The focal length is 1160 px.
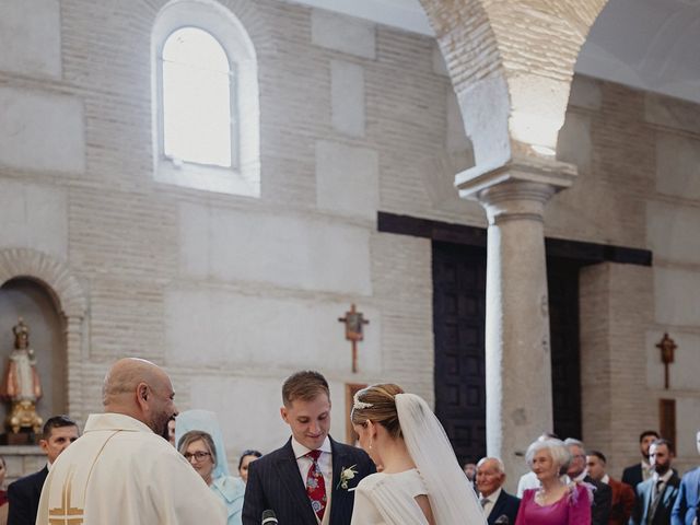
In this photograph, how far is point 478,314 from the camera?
1398cm

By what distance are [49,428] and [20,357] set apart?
14.0ft

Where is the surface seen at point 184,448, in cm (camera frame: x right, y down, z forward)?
(-86, 97, 604)

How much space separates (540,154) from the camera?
9969 millimetres

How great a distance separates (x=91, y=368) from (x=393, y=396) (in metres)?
7.45

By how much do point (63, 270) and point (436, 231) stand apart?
4.53 metres

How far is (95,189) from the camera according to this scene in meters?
11.0

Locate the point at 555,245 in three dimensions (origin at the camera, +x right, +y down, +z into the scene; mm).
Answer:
(2546, -210, 14461)

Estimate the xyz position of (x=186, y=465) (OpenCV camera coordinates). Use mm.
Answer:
(-500, 621, 3564)

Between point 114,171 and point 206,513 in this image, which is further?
point 114,171

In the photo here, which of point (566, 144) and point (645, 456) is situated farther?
point (566, 144)

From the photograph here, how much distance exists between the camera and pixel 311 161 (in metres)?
12.5

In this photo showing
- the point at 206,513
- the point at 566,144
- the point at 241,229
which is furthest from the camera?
the point at 566,144

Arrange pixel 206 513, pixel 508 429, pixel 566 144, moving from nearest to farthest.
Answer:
1. pixel 206 513
2. pixel 508 429
3. pixel 566 144

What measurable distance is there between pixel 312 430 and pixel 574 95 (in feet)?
36.7

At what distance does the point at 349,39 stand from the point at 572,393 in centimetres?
542

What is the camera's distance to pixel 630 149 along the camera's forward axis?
15.4m

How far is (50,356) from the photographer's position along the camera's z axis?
1077cm

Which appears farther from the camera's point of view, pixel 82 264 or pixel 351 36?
pixel 351 36

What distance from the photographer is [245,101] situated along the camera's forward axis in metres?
12.4

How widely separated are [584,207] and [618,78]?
187 cm

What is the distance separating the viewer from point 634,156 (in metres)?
15.5

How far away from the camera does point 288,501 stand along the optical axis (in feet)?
14.8
